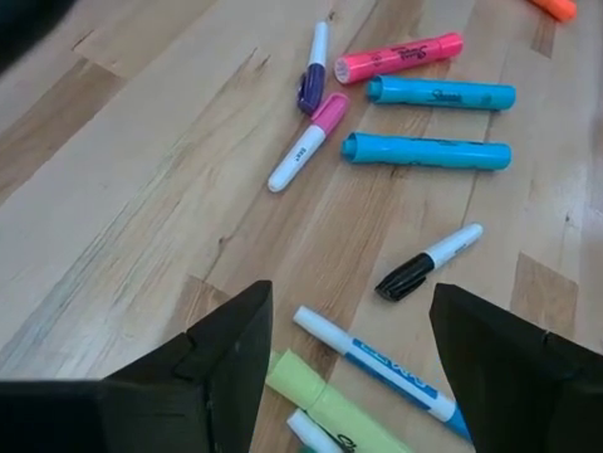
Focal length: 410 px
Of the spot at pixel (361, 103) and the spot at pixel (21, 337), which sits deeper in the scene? spot at pixel (361, 103)
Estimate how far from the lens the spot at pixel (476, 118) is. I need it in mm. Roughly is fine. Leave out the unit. 308
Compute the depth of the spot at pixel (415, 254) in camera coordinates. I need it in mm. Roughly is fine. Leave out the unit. 239
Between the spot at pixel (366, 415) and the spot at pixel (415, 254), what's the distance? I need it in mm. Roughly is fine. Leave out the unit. 98
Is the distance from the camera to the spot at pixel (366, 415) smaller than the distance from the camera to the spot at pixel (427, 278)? Yes.
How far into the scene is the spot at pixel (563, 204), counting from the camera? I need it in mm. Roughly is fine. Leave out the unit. 291
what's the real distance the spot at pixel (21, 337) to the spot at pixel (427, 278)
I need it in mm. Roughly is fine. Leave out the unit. 201
